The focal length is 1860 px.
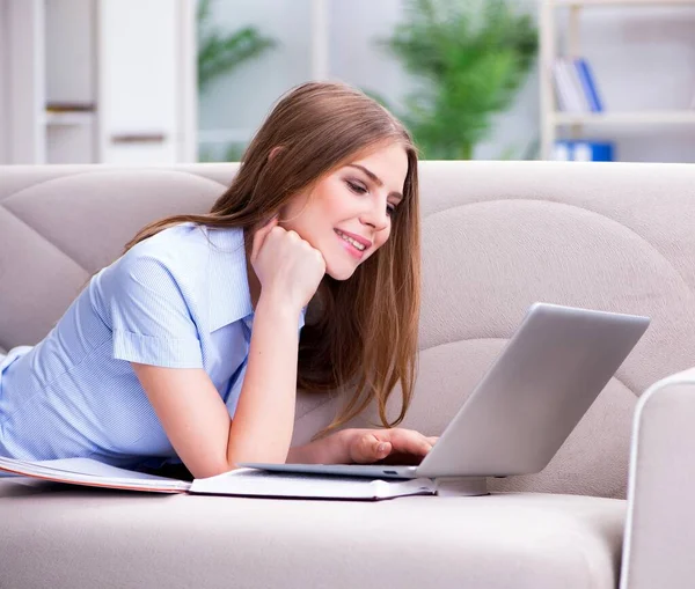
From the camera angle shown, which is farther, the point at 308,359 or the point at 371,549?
the point at 308,359

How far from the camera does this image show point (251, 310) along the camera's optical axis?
2.57 m

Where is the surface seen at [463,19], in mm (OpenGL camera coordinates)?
(625, 1479, -9963)

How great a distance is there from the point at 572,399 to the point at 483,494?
0.55 ft

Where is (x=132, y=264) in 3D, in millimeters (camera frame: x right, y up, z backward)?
(-271, 38, -2340)

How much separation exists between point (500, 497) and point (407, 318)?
580 millimetres

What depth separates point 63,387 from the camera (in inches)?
99.6

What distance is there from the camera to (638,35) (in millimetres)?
9504

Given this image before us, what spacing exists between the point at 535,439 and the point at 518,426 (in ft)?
0.44

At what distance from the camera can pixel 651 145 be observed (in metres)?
9.52

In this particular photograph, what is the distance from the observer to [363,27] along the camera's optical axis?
10.3 meters

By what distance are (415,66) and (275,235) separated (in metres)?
7.74

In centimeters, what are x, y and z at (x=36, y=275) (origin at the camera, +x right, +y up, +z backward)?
(-50, 3, -299)

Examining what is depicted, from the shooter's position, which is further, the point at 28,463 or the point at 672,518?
the point at 28,463

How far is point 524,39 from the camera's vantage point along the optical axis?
994 centimetres

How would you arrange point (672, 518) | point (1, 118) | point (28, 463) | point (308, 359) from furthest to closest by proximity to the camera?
point (1, 118) > point (308, 359) > point (28, 463) > point (672, 518)

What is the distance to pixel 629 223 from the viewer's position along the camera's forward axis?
8.72ft

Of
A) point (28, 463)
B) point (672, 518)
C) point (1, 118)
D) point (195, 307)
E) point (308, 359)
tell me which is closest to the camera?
point (672, 518)

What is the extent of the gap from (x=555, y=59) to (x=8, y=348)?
625 centimetres

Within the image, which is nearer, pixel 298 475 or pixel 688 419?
pixel 688 419

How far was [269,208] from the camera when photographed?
8.44ft

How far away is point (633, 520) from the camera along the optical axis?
5.39 feet

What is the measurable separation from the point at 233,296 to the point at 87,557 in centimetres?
75
